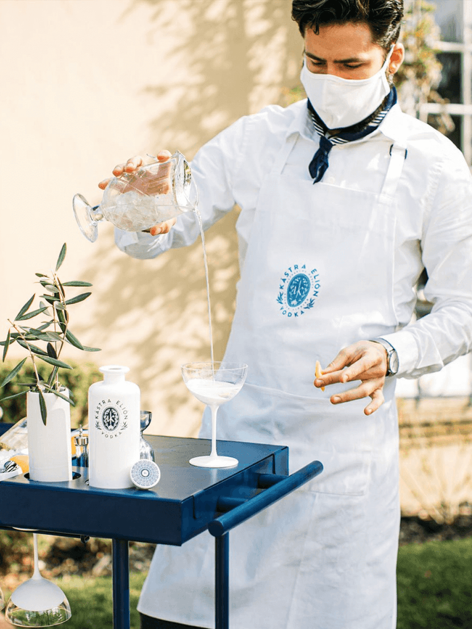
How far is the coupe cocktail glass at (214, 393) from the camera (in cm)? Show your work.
Opposite edges: (214, 361), (214, 468)
True span ≈ 20.9 cm
Span in pixels = 468 - 361 = 107 px
Focal length ≈ 900 px
Distance = focal length · true span / span in pixels = 900 · 20.9 / 107 = 175.8 cm
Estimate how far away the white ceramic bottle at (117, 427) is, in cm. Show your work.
Opposite edges: (115, 365), (115, 489)
True span ≈ 21.6 cm
Span in pixels = 489 - 365 = 124 px
Distance = focal length · true span / span in pixels = 900 · 21.6 / 124 = 156.8 cm
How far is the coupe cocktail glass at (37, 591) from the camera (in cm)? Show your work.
Opposite edges: (35, 533), (35, 627)
True span ≈ 17.7 cm
Span in pixels = 627 - 533 = 94 px
Distance = focal length · true span / span in pixels = 900 · 17.7 / 94 = 169.5 cm
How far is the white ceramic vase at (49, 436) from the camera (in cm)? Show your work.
Opposite edges: (48, 392), (50, 482)
True span ≈ 16.1 cm
Span in pixels = √((50 - 48)² + (482 - 392)²) = 90 px
Distance = focal length · true span / span in pixels = 900 · 16.1 / 90 = 161.0 cm
